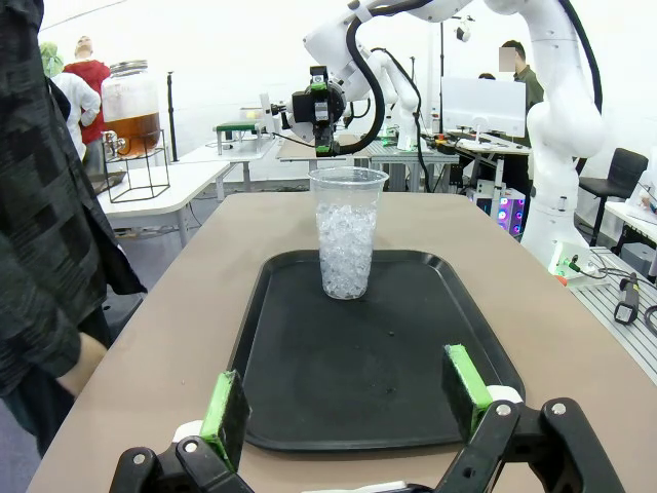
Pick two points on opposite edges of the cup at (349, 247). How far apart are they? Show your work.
Physical size ≈ 16.3 cm
Edge pixels: (349, 166), (349, 299)
Size in pixels = 299 − 166 = 133 px
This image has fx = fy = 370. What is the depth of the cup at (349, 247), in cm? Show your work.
Depth = focal length × physical size ÷ size in pixels = 370 × 16.3 ÷ 133 = 45.3 cm
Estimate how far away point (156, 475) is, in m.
0.081
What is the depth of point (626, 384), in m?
0.286
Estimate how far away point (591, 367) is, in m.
0.319
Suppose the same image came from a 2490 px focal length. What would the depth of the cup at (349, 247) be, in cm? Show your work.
Depth = focal length × physical size ÷ size in pixels = 2490 × 16.3 ÷ 133 = 305.2 cm
